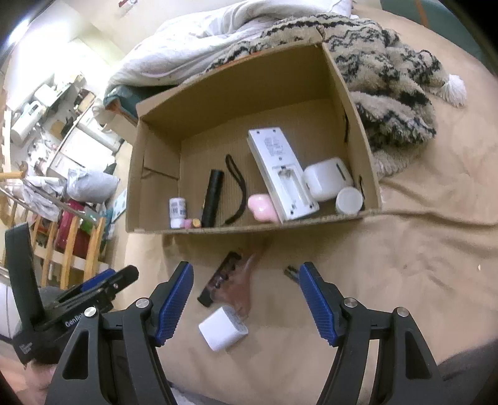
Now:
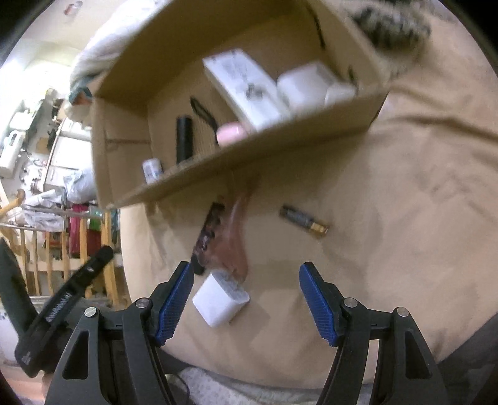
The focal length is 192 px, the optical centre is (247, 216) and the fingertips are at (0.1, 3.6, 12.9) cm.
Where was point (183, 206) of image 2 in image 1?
[200, 246]
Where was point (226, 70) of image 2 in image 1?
[266, 146]
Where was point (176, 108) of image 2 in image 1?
[210, 157]
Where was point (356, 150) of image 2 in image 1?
[349, 233]
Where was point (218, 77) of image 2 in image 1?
[258, 150]
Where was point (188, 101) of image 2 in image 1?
[223, 155]
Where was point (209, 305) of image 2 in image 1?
[214, 332]
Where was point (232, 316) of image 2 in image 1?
[232, 344]
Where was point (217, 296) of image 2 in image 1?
[223, 325]
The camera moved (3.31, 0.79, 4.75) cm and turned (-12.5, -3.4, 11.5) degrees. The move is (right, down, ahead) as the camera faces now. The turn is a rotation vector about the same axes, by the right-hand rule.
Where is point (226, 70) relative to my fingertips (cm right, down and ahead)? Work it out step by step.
Same point in image 1: (266, 146)
Lens distortion: too large to triangulate
Estimated depth ≈ 14.6 cm
Right of the camera ≈ -2.1 cm
Down from the camera ≈ -14.0 cm
Offset = (right, down, depth) - fingertips = (-2.1, -14.0, 14.6) - (0.1, 3.6, 12.9) = (-2.2, -17.6, 1.7) cm
Is that point where the fingertips would close? no
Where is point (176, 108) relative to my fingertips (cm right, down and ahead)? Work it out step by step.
Same point in image 1: (210, 157)
Lens distortion: too large to triangulate
Estimated depth ≈ 22.3 cm
Right of the camera ≈ -10.0 cm
Down from the camera ≈ -14.9 cm
Offset = (right, down, depth) - fingertips = (-10.0, -14.9, 22.3) - (0.1, 3.6, 12.9) = (-10.1, -18.5, 9.4) cm
Is that point where the fingertips would close? no
